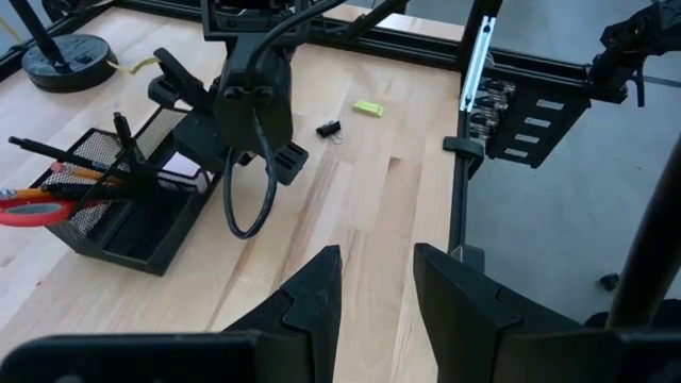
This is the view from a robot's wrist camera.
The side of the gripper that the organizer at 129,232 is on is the left.
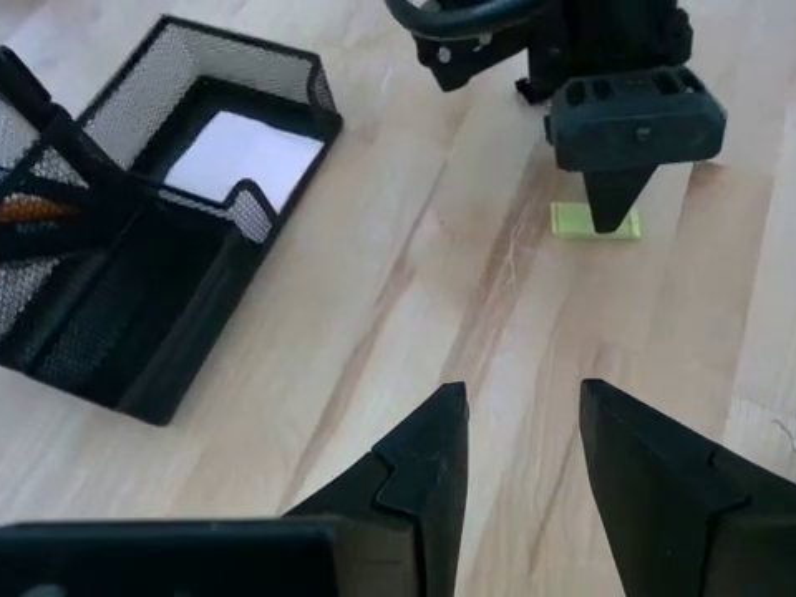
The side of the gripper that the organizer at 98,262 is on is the left.
